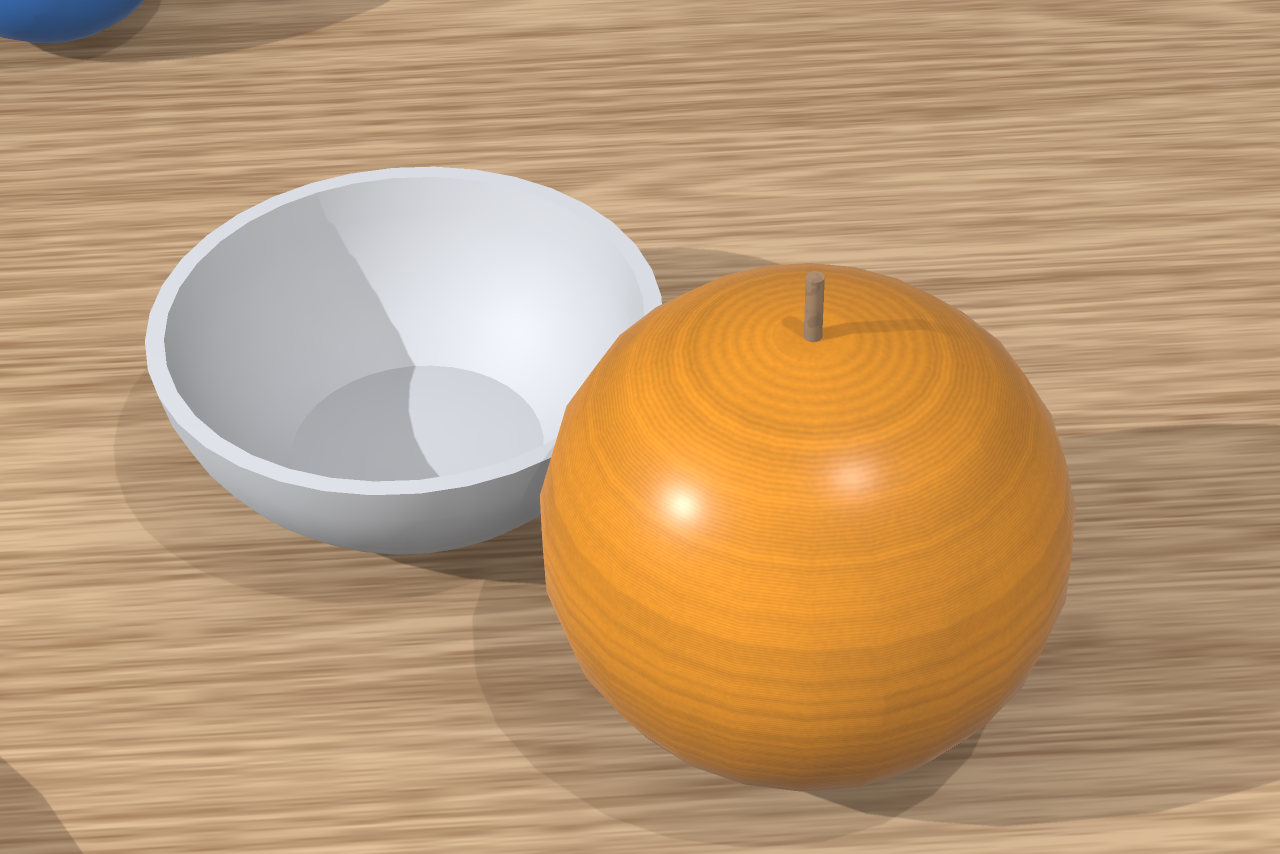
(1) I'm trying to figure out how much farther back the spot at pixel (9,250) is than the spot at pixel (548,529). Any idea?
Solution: 12.0 cm.
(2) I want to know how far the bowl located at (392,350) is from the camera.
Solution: 44.4 cm.
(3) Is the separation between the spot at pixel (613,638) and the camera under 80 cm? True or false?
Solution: True.
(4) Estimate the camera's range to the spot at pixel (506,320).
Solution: 44.2 cm.
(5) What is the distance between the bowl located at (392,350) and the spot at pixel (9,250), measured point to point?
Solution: 8.4 cm.
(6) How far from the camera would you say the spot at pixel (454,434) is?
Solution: 43.0 cm.
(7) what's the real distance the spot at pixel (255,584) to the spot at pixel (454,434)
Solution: 4.4 cm.
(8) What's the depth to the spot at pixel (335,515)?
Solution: 38.4 cm.
